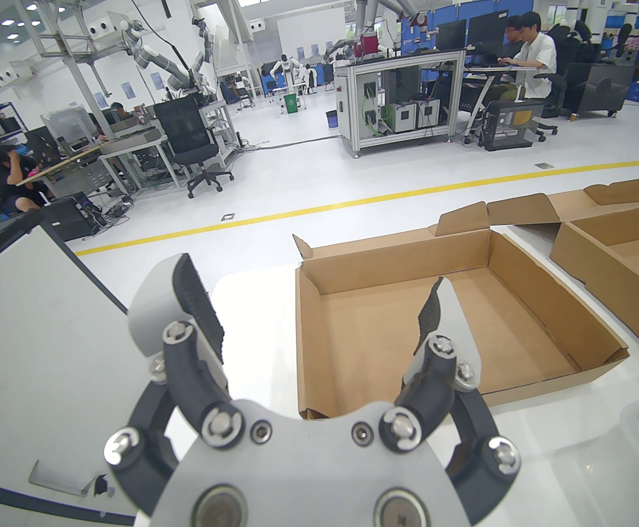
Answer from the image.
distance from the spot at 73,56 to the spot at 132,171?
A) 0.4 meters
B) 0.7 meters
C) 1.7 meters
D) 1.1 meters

C)

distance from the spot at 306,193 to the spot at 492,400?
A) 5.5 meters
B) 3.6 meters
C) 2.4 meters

C)

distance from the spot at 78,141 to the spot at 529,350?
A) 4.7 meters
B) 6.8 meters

A)

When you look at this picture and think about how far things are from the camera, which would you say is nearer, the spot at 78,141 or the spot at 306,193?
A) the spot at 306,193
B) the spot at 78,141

A)

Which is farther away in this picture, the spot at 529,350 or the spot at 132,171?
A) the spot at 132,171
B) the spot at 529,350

A)

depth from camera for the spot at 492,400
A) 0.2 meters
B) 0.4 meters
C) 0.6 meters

A)

